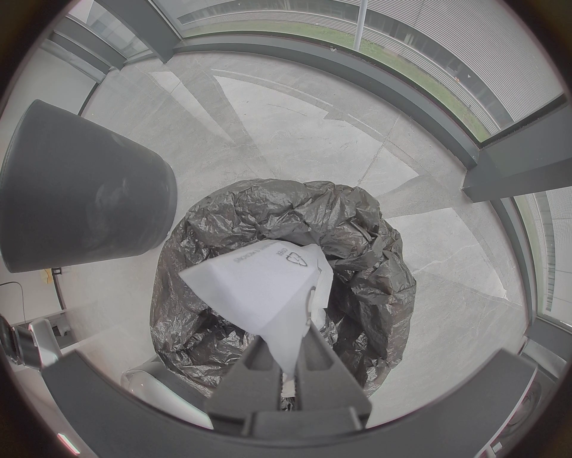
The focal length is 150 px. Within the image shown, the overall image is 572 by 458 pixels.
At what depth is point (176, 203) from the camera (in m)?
0.38

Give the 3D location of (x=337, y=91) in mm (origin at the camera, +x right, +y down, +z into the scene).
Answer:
(147, -388, 334)

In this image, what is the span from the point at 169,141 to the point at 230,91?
260 millimetres

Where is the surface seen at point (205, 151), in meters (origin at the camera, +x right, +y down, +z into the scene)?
(-0.228, -0.222, 0.382)

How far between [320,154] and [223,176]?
0.25 meters

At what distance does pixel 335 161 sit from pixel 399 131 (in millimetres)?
212

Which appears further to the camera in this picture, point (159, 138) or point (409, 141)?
point (159, 138)

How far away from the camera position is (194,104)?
395 mm

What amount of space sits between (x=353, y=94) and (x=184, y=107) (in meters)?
0.56

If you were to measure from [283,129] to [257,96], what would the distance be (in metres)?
0.16

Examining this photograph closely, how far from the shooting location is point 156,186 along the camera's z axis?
29.9 centimetres

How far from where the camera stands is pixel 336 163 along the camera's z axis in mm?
336

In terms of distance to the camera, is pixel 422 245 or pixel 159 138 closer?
pixel 422 245

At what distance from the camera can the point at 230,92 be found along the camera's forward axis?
37.7 centimetres

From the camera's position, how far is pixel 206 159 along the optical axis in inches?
14.98

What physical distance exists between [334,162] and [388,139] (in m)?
0.17

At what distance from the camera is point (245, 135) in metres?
0.37

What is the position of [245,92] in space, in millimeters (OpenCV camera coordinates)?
(-123, -417, 370)

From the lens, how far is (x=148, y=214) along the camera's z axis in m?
0.28

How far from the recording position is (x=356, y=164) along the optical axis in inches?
12.98
